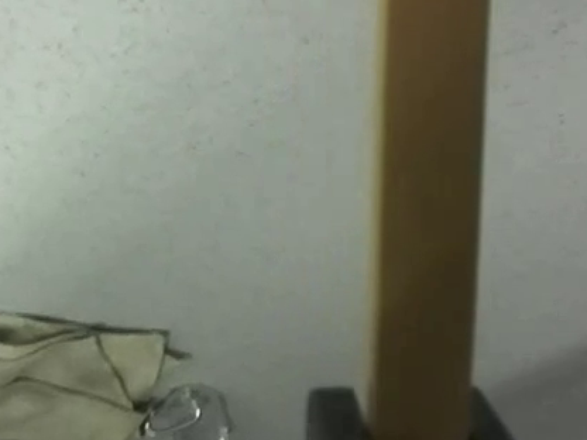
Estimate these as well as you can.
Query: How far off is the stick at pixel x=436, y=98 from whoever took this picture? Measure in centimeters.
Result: About 13.6 cm.
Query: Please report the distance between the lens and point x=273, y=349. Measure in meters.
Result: About 0.620 m.
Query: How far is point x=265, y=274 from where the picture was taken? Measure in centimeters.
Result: About 54.7 cm.
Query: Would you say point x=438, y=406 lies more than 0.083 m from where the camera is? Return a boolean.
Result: True
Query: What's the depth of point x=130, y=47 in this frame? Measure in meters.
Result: About 0.404 m.
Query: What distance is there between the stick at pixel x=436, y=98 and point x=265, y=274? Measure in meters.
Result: About 0.414 m.
